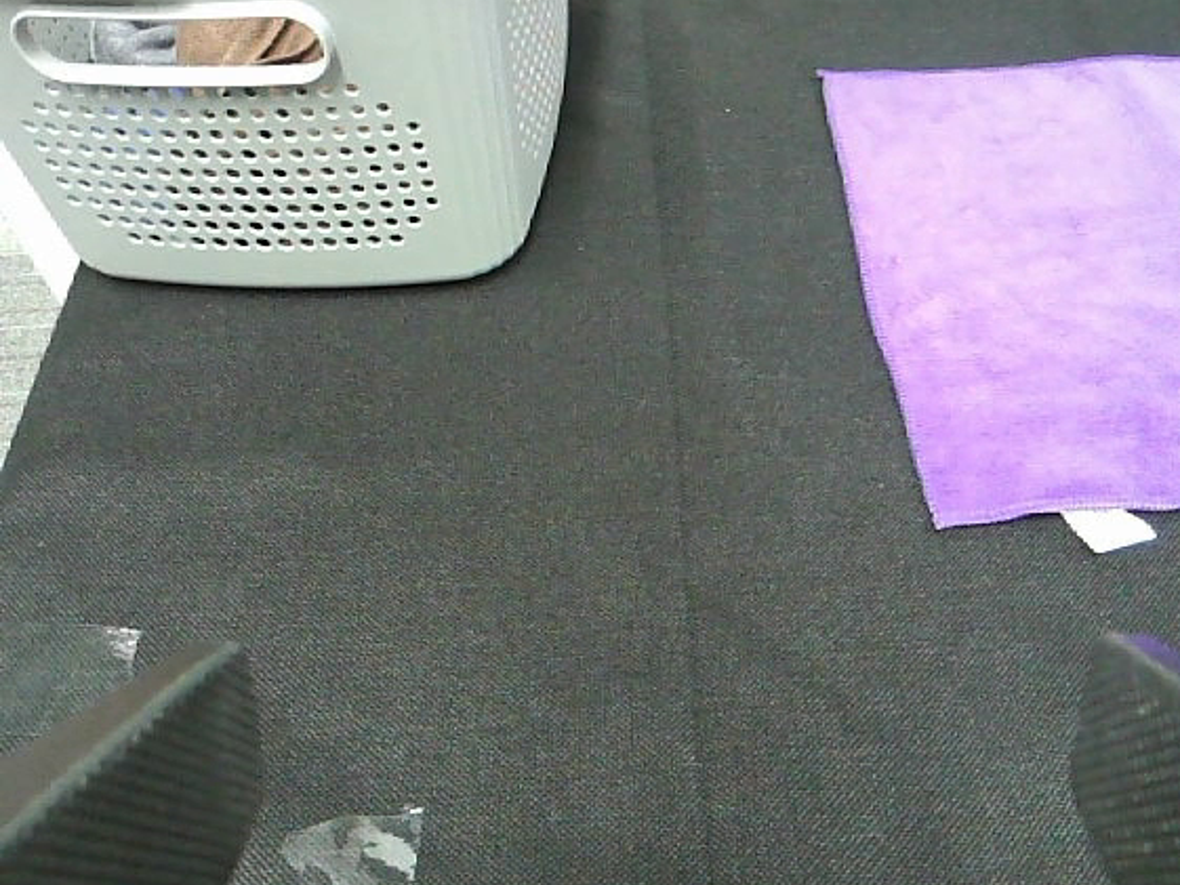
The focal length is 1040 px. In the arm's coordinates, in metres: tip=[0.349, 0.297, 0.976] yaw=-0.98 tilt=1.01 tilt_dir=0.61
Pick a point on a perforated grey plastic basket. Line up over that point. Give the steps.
Perforated grey plastic basket: at (293, 150)
Where the gripper would land: below the image
Error right in the image ≈ -0.163 m
Error up in the image ≈ 0.328 m
Image right, in the arm's axes = (cos(yaw), sin(yaw)) = (cos(-0.98), sin(-0.98)) = (0.557, -0.830)
Image up, in the arm's axes = (-sin(yaw), cos(yaw)) = (0.830, 0.557)
Move = error right · image right + error up · image up = -0.163 · (0.557, -0.830) + 0.328 · (0.830, 0.557) = (0.181, 0.318) m
Target = tip + move = (0.349, 0.297) + (0.181, 0.318) = (0.530, 0.615) m
Distance to move = √(0.181² + 0.318²) = 0.366 m
Lined up to begin with (within 0.02 m)? 0.366 ≥ 0.02, so no
